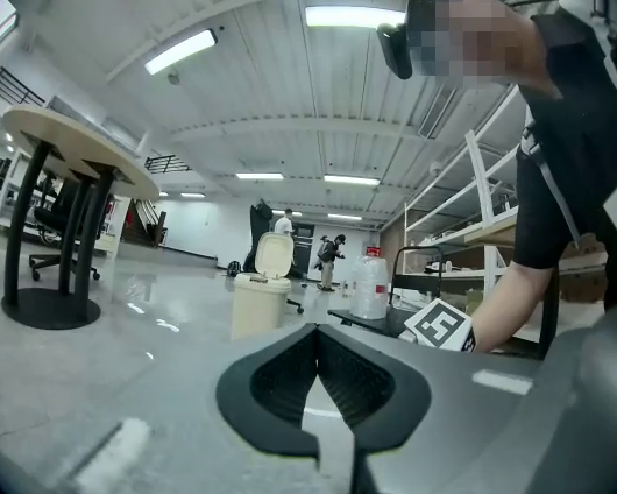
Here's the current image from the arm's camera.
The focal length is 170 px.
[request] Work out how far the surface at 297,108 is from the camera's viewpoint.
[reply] About 235.4 centimeters from the camera.
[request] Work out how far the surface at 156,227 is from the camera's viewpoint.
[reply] About 487.9 centimeters from the camera.
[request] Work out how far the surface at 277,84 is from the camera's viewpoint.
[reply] About 191.3 centimeters from the camera.
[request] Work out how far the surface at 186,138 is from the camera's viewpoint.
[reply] About 288.8 centimeters from the camera.
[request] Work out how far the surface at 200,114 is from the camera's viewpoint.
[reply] About 249.2 centimeters from the camera.
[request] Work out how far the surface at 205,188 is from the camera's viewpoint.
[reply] About 528.5 centimeters from the camera.
